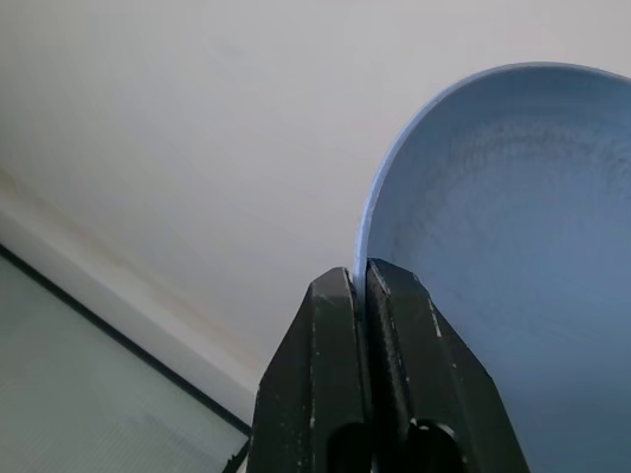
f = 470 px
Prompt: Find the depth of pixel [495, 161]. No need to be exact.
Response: Close to 6 inches.

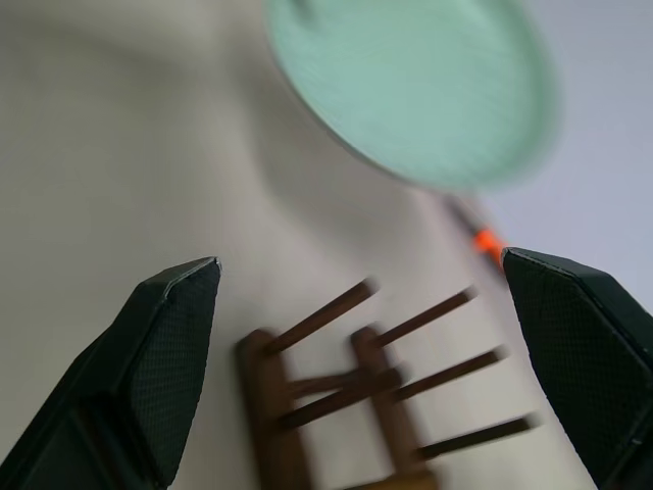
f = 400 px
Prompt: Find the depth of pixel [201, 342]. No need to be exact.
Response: Close to 4 inches.

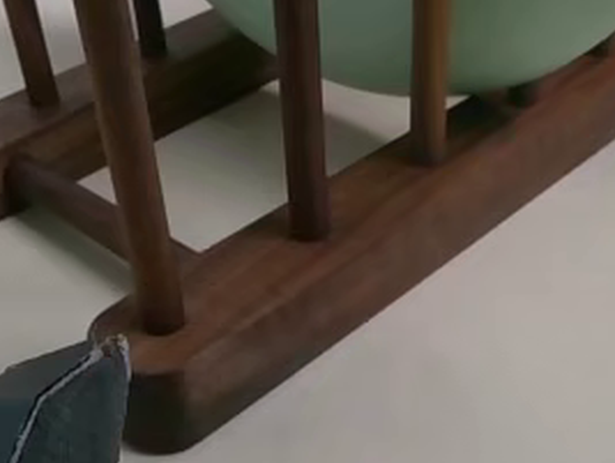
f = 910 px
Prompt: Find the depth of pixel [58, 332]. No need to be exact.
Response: Close to 8 inches.

